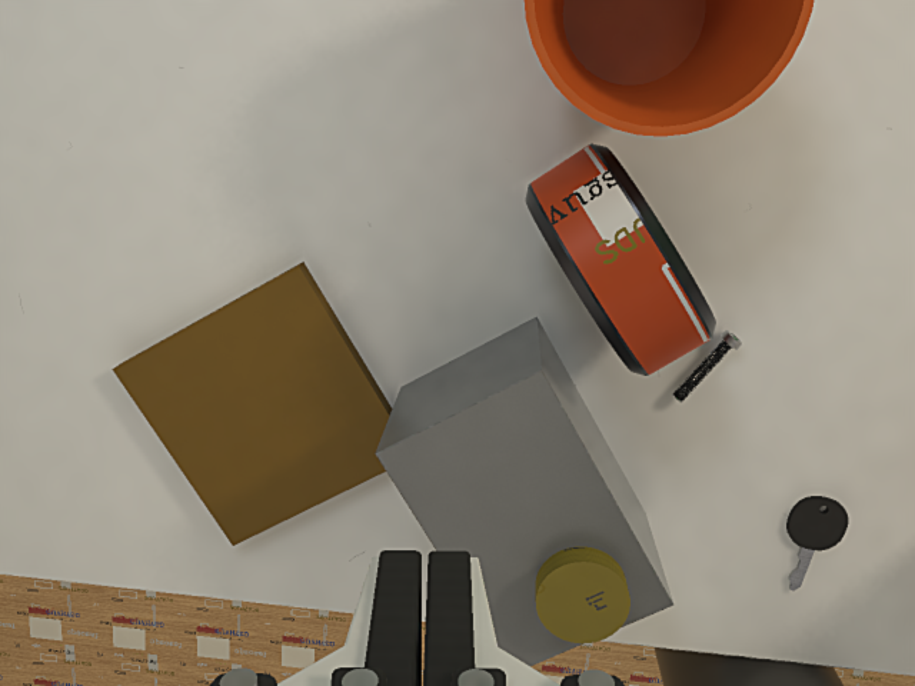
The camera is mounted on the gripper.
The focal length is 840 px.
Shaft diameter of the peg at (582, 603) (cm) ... 3.5 centimeters
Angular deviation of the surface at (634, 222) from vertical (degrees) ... 66 degrees
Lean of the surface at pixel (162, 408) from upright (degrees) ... 90 degrees
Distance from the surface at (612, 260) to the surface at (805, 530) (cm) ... 19.2 centimeters
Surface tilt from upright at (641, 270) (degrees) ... 86 degrees
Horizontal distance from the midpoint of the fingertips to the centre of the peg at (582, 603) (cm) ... 10.7 centimeters
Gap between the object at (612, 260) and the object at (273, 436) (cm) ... 10.1 centimeters
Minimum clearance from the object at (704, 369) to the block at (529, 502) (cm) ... 3.6 centimeters
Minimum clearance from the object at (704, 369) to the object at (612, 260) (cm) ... 2.9 centimeters
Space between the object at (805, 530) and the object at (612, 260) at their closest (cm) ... 11.3 centimeters
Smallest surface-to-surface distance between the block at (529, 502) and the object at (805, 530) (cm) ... 6.5 centimeters
